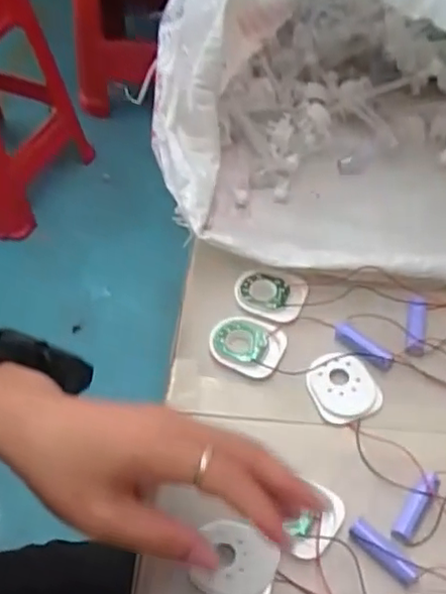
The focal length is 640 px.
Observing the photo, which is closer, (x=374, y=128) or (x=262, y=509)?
(x=262, y=509)

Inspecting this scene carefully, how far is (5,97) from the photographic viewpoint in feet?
6.639

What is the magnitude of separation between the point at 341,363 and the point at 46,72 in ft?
5.408

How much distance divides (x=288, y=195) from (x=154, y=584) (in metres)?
0.370

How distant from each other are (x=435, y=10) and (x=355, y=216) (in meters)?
0.213

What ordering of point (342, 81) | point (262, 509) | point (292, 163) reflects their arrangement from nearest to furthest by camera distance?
point (262, 509) → point (292, 163) → point (342, 81)

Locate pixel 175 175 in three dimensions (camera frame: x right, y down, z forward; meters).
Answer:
(-0.039, -0.098, 0.533)

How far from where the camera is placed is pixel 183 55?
538 millimetres

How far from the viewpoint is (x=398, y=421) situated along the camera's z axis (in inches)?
18.16

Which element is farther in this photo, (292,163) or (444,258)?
(292,163)

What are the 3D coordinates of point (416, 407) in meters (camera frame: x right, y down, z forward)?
(0.144, 0.082, 0.467)

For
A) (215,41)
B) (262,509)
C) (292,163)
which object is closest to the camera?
(262,509)

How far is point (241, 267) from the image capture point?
55.1 centimetres

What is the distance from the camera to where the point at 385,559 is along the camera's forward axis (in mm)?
388

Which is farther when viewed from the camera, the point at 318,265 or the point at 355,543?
the point at 318,265

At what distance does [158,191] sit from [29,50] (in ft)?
1.704

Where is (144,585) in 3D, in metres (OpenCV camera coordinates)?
(-0.049, 0.179, 0.389)

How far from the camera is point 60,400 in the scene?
365 millimetres

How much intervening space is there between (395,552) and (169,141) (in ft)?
1.173

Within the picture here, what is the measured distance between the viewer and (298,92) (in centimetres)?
69.1

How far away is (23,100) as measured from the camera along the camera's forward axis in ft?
6.576

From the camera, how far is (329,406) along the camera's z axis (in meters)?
0.469

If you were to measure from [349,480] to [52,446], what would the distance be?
8.04 inches
